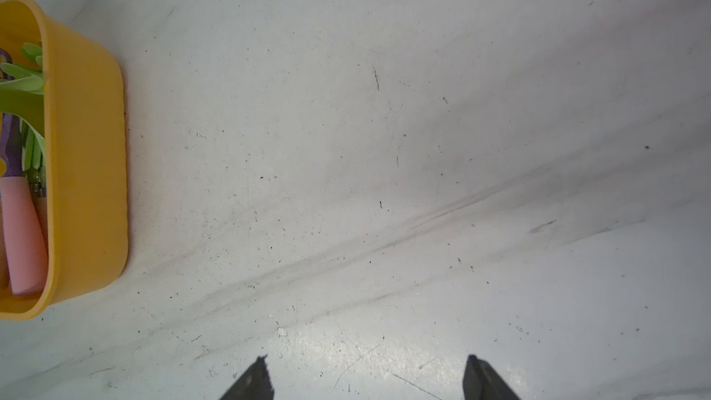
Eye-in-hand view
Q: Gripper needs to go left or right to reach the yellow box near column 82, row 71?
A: left
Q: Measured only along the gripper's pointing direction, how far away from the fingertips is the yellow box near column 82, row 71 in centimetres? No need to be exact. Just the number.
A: 21
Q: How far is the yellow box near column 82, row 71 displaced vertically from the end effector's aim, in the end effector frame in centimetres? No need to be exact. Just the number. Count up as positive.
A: 8
